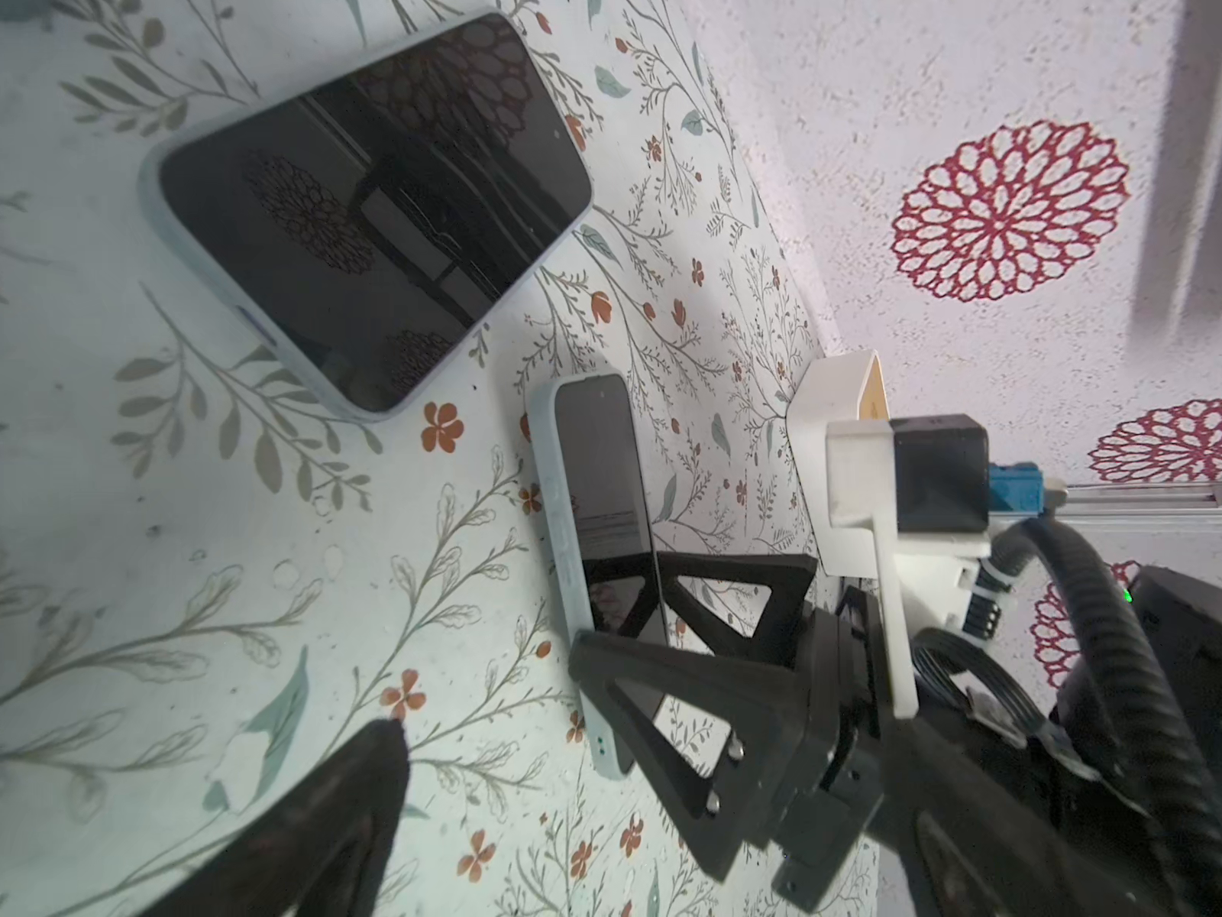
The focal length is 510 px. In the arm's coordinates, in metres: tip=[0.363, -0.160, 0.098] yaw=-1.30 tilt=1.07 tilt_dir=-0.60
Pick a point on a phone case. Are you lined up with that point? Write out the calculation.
Phone case: at (156, 208)
Going straight down, the gripper lands at: (366, 672)
Gap right in the picture ≈ -0.057 m
Gap up in the picture ≈ 0.105 m
Picture right, in the arm's axes = (cos(yaw), sin(yaw)) = (cos(-1.30), sin(-1.30)) = (0.267, -0.964)
Picture up, in the arm's axes = (-sin(yaw), cos(yaw)) = (0.964, 0.267)
Move = gap right × picture right + gap up × picture up = -0.057 × (0.267, -0.964) + 0.105 × (0.964, 0.267) = (0.086, 0.083) m
Target = tip + move = (0.363, -0.160) + (0.086, 0.083) = (0.449, -0.077) m
Length of the move = √(0.086² + 0.083²) = 0.120 m
Lined up (within 0.02 m)? 0.120 ≥ 0.02, so no
